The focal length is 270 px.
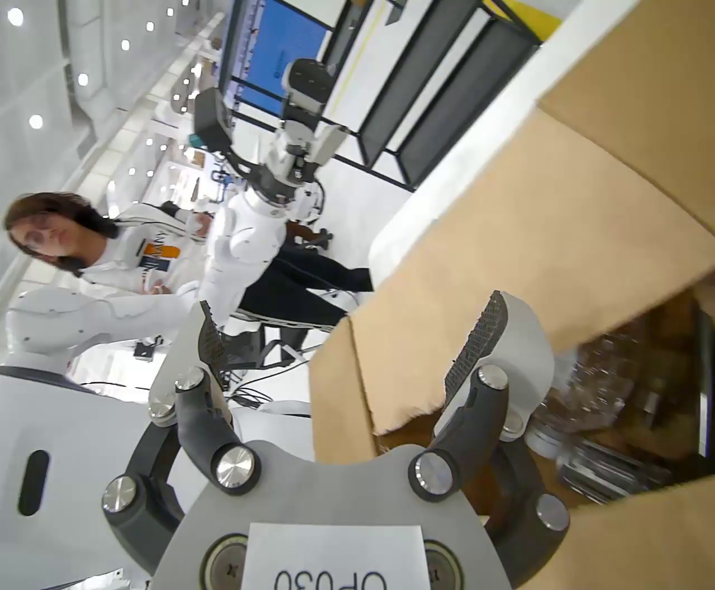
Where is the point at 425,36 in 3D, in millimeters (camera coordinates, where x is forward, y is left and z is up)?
(1031, -354, 1037)

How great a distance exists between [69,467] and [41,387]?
11.5cm

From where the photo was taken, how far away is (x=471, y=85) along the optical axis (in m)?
1.167

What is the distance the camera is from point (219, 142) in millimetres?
289

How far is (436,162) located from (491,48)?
53.2 centimetres

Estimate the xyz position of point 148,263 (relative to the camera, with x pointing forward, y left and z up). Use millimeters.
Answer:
(868, 621, 77)

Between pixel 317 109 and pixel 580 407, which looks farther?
pixel 317 109

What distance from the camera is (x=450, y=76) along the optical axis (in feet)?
4.134

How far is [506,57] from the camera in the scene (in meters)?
1.016

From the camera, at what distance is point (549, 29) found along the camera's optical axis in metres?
0.895

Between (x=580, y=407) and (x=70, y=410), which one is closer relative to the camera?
(x=580, y=407)

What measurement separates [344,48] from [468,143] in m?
0.790

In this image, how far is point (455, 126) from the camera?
1.224m

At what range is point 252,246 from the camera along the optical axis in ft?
1.444

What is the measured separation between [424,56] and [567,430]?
131.3 cm

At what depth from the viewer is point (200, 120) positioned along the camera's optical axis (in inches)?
10.84

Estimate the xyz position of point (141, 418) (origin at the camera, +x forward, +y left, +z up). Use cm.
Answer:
(39.3, 29.6, -19.5)

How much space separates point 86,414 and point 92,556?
169mm

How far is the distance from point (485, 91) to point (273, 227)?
1256 mm

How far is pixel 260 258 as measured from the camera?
1.559ft
